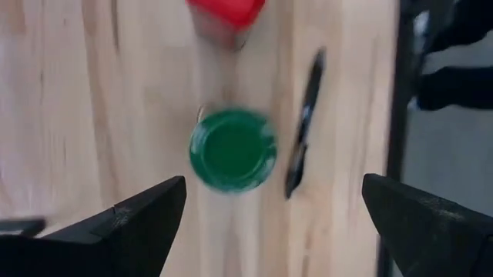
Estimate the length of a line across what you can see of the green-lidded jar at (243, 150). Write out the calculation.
Actual span ~ 4.4 cm
Opposite edges: (189, 150), (276, 150)
Apparent span = 276 - 189 = 87 px
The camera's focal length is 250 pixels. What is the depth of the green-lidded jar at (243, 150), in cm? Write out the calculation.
Depth = focal length * actual span / apparent span = 250 * 4.4 / 87 = 12.6 cm
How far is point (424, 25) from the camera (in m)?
0.222
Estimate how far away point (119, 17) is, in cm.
20.4
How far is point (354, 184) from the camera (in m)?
0.257
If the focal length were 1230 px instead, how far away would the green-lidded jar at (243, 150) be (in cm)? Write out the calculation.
Depth = focal length * actual span / apparent span = 1230 * 4.4 / 87 = 62.2 cm
